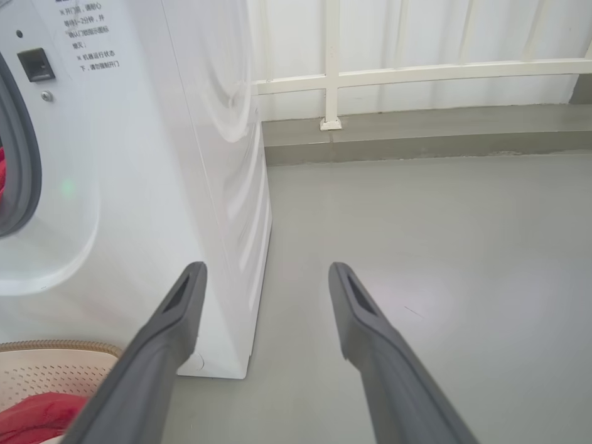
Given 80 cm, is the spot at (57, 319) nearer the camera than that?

Yes.

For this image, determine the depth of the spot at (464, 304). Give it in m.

Close to 0.601 m.

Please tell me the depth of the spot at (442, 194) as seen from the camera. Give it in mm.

Approximately 915 mm.

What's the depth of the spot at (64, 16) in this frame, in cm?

Somewhere near 18.4 cm.

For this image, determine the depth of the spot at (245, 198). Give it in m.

It's 0.497 m away.

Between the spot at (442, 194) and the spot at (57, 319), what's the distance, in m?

Just about 0.933 m.

